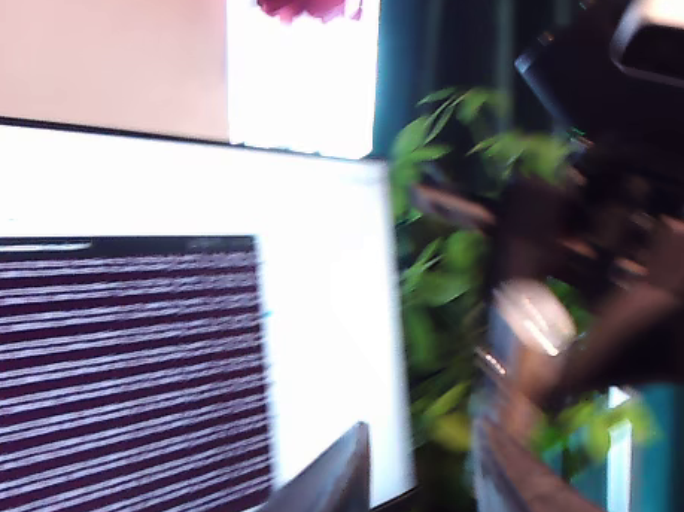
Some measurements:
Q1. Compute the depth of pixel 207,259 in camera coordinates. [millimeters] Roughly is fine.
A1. 489

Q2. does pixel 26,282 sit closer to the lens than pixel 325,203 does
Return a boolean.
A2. true

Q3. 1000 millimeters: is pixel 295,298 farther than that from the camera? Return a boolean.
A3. false

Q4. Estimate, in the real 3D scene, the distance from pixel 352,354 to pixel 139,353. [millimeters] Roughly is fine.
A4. 193

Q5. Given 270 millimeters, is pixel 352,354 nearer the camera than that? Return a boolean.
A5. false

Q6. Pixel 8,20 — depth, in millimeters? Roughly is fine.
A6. 592

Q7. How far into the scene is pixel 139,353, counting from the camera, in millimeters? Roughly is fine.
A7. 448

